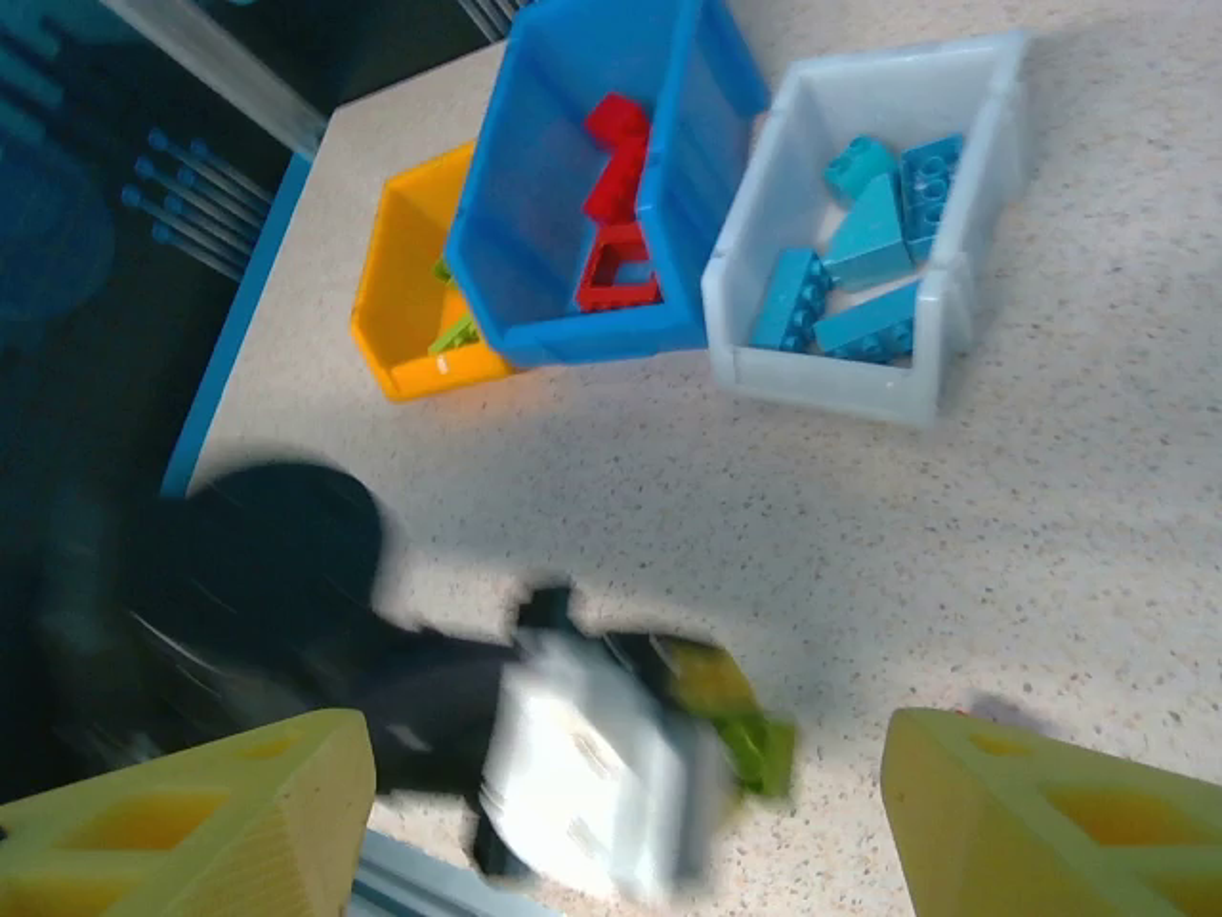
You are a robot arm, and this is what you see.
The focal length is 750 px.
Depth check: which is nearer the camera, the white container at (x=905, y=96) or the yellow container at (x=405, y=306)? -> white container
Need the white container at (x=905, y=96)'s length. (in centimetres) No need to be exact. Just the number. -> 19
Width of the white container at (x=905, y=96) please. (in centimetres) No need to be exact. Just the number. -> 13
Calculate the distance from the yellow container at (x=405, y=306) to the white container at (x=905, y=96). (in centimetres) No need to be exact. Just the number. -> 38
